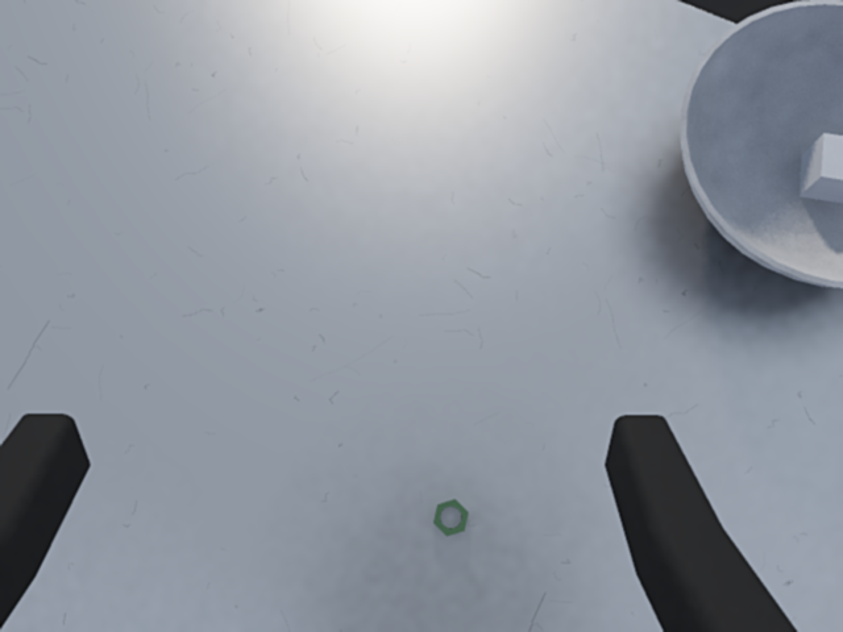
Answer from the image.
Q1. Please report the left/right offset of the cube from the gripper. Measure in mm.
A1. 223 millimetres right

Q2. Please report the left/right offset of the bowl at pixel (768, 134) from the gripper. Measure in mm.
A2. 210 millimetres right

Q3. Please report the left/right offset of the nut from the gripper. Measure in mm.
A3. 21 millimetres right

Q4. Please report the left/right offset of the spot at pixel (264, 69) from the gripper. Measure in mm.
A4. 81 millimetres left

Q5. Please report the left/right offset of the spot at pixel (216, 290) from the gripper. Measure in mm.
A5. 101 millimetres left

Q6. Please report the left/right offset of the spot at pixel (271, 144) from the gripper. Measure in mm.
A6. 74 millimetres left

Q7. After a 80 millimetres push forward along its pointing axis, is the end effector still shy of the nut?
A7. Yes

Q8. how much further forward from the fingertips to the cube
Measure in mm.
A8. 271 millimetres

